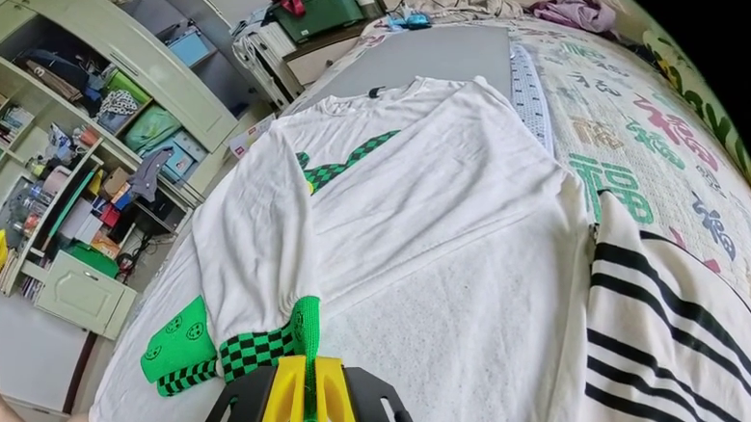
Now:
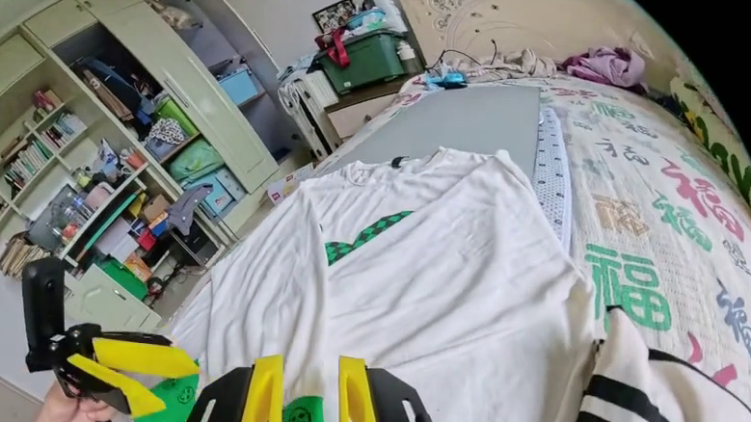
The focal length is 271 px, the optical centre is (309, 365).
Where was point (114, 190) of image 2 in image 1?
[71, 171]
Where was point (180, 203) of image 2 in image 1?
[142, 171]
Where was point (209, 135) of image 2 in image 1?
[163, 100]
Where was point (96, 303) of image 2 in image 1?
[69, 290]
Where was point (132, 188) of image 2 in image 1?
[89, 166]
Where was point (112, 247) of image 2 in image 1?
[76, 230]
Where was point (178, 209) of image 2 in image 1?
[140, 177]
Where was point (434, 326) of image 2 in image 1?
[446, 216]
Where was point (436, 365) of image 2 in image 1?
[455, 250]
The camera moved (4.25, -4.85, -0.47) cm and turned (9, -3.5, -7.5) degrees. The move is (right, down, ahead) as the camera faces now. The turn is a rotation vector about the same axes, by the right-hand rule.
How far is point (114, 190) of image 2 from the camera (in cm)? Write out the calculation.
Match in image 1: (71, 171)
Lens distortion: too large to triangulate
Depth: about 147.5 cm
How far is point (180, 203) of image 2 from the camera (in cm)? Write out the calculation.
Match in image 1: (142, 171)
Lens distortion: too large to triangulate
Depth: about 144.9 cm
